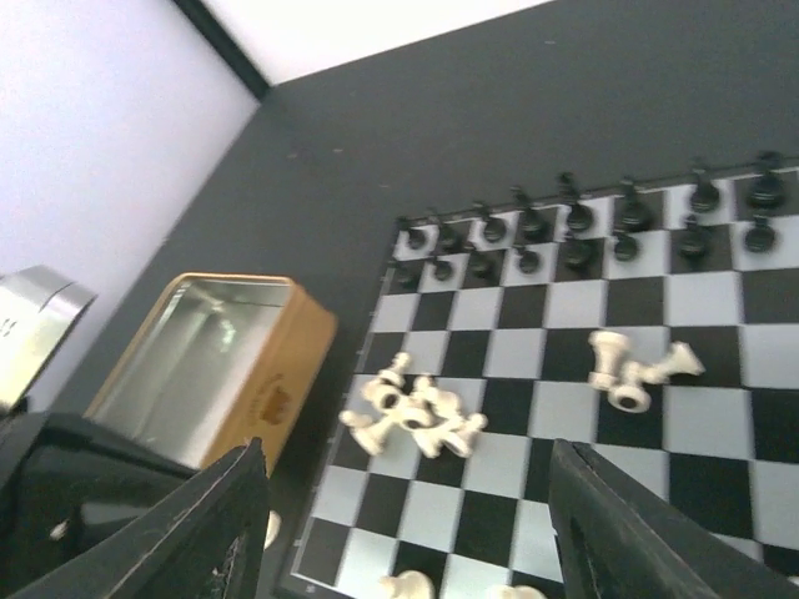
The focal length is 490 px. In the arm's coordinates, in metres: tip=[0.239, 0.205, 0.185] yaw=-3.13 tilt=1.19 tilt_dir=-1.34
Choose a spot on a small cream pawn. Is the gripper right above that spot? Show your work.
Small cream pawn: at (628, 398)
Spot straight below the gripper: (590, 588)
Offset right in the image ≈ 0.037 m
Offset up in the image ≈ 0.075 m
Image right, in the arm's axes = (cos(yaw), sin(yaw)) = (cos(-3.13), sin(-3.13)) = (-1.000, -0.012)
Image up, in the arm's axes = (-sin(yaw), cos(yaw)) = (0.012, -1.000)
Move = offset right × image right + offset up × image up = 0.037 × (-1.000, -0.012) + 0.075 × (0.012, -1.000) = (-0.036, -0.075) m
Target = tip + move = (0.239, 0.205) + (-0.036, -0.075) = (0.203, 0.130) m
Length of the move = √((-0.036)² + (-0.075)²) = 0.083 m
Lined up (within 0.02 m)? 0.083 ≥ 0.02, so no
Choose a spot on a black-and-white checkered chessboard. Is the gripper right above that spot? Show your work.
Black-and-white checkered chessboard: at (503, 342)
Spot straight below the gripper: (590, 588)
Offset right in the image ≈ -0.019 m
Offset up in the image ≈ 0.130 m
Image right, in the arm's axes = (cos(yaw), sin(yaw)) = (cos(-3.13), sin(-3.13)) = (-1.000, -0.012)
Image up, in the arm's axes = (-sin(yaw), cos(yaw)) = (0.012, -1.000)
Move = offset right × image right + offset up × image up = -0.019 × (-1.000, -0.012) + 0.130 × (0.012, -1.000) = (0.021, -0.130) m
Target = tip + move = (0.239, 0.205) + (0.021, -0.130) = (0.260, 0.075) m
Length of the move = √(0.021² + (-0.130)²) = 0.132 m
Lined up (within 0.02 m)? 0.132 ≥ 0.02, so no
